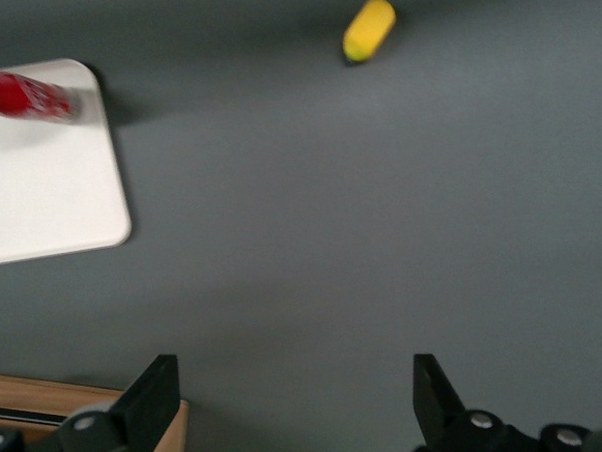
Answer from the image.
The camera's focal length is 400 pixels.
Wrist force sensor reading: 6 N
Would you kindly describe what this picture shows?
The picture shows a grey surface with a red cylindrical item on a white board at the left, a small yellow object near the top, part of a wooden item at the lower left, and two black gripper fingers along the bottom edge.
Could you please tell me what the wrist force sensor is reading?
6 N
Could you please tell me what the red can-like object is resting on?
A white, flat, tray-like board
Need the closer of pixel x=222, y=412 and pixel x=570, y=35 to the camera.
Pixel x=570, y=35.
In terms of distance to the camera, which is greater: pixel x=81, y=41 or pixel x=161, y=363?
Pixel x=81, y=41.
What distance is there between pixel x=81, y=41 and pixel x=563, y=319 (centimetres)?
About 82.6 centimetres.
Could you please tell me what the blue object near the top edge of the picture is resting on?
The object near the top edge is actually yellow rather than blue, and it is resting on the grey surface.
